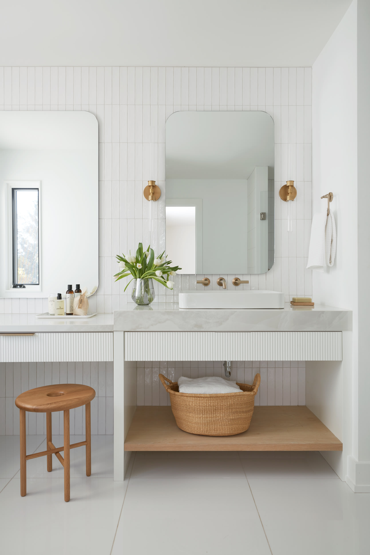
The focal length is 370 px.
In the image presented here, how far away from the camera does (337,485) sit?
1912 millimetres

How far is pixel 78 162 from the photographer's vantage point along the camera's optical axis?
98.0 inches

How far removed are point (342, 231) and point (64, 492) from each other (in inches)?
75.7

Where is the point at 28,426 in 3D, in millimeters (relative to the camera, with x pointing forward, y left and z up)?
(2568, 1072, -1024)

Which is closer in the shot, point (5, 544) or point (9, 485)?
point (5, 544)

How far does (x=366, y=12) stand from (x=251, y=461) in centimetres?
246

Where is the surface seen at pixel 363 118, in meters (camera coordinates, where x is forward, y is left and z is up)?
(1.85, -0.88, 0.79)

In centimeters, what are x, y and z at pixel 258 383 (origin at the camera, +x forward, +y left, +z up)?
(208, -41, -59)

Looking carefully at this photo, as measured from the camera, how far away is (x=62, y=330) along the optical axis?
196cm

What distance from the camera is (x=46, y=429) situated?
6.93 feet

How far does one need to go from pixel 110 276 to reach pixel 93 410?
92cm

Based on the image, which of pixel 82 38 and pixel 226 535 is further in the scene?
pixel 82 38

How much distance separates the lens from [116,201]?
252 centimetres

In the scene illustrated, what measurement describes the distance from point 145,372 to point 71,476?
2.50 ft

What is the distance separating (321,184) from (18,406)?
211cm

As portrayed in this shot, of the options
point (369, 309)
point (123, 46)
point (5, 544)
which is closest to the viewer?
point (5, 544)

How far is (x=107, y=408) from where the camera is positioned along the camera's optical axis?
8.33ft

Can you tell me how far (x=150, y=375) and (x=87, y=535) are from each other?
1.10 metres

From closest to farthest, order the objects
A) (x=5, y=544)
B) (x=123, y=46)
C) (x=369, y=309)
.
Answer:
(x=5, y=544), (x=369, y=309), (x=123, y=46)

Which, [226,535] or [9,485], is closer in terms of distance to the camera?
[226,535]

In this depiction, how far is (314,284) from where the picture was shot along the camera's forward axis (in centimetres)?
251

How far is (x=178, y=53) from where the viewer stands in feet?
7.66

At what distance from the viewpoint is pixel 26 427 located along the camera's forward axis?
2576 mm
